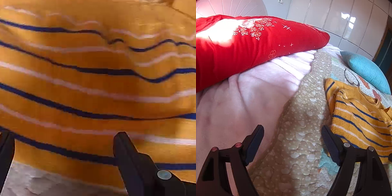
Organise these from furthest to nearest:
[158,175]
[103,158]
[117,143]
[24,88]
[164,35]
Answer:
[164,35], [24,88], [103,158], [117,143], [158,175]

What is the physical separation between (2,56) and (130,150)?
0.155 meters

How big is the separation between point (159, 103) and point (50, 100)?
0.091 metres

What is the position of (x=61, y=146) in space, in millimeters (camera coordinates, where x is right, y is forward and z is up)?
(-27, 149, -38)

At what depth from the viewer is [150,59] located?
7.00 inches

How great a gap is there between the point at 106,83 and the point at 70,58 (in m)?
0.042

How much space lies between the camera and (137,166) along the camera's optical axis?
0.282 ft

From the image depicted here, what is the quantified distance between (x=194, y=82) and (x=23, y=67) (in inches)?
6.15

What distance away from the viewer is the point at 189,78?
6.40 inches

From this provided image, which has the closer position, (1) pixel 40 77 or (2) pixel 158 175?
(2) pixel 158 175

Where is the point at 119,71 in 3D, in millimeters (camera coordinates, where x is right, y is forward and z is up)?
(19, 171, 23)

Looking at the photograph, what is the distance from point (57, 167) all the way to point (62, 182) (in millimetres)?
15

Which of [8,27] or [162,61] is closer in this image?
[162,61]

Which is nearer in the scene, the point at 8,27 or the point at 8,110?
the point at 8,110

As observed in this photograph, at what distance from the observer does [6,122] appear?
157 mm

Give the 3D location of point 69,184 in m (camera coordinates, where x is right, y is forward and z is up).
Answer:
(-0.020, 0.148, -0.070)

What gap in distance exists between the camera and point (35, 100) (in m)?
0.164

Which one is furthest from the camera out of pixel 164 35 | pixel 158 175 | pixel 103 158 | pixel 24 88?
pixel 164 35

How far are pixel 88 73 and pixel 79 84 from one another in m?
0.013

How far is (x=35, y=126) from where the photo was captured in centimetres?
15.6

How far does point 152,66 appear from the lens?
172mm

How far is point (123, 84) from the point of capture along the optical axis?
16.6 cm

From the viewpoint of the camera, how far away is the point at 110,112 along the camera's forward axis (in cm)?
15.8
